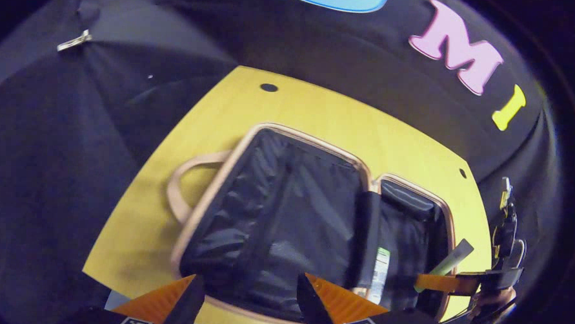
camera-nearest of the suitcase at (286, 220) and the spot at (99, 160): the suitcase at (286, 220)
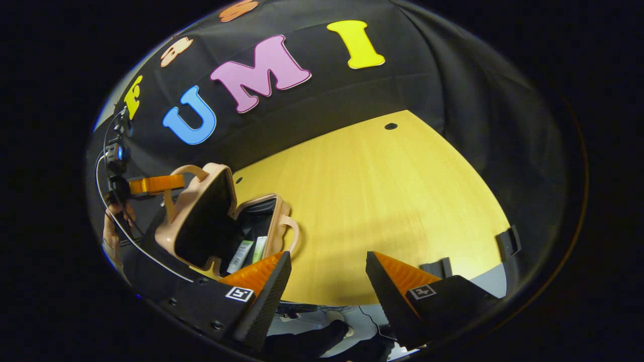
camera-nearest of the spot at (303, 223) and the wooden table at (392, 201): the wooden table at (392, 201)
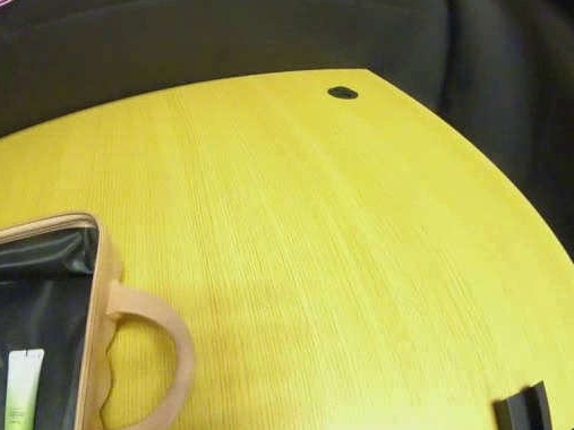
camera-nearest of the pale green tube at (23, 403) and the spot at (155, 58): the pale green tube at (23, 403)
